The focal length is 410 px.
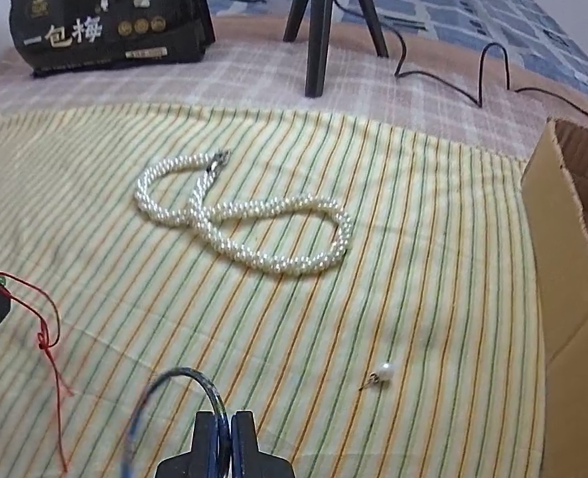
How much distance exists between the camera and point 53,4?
355mm

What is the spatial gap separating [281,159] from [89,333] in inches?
6.54

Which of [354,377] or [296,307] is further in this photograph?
[296,307]

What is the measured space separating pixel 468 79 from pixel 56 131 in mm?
415

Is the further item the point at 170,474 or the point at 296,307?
the point at 296,307

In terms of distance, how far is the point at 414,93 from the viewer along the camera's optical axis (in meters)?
0.361

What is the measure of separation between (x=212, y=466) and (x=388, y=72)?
0.397m

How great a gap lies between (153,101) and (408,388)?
30.6cm

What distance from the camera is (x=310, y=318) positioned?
19.6 cm

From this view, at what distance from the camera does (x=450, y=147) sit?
11.68 inches

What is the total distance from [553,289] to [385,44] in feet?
1.066

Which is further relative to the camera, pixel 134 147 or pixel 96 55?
pixel 96 55

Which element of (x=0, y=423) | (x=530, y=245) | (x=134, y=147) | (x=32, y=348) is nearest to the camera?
(x=0, y=423)

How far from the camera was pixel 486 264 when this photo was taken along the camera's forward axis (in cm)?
22.3

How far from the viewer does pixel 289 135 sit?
29.8 centimetres

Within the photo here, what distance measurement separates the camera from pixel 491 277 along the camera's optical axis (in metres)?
0.217

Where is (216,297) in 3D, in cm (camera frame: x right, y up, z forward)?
(-3.9, -2.9, 20.1)

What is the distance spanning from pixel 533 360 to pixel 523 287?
47 mm

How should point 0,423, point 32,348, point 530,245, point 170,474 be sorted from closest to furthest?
point 170,474, point 0,423, point 32,348, point 530,245

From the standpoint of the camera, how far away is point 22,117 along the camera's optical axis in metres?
0.335

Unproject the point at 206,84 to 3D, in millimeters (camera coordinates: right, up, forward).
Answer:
(-75, 147, 358)

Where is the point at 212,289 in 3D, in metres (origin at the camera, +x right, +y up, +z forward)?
(-0.042, -0.025, 0.204)

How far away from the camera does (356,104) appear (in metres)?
0.334
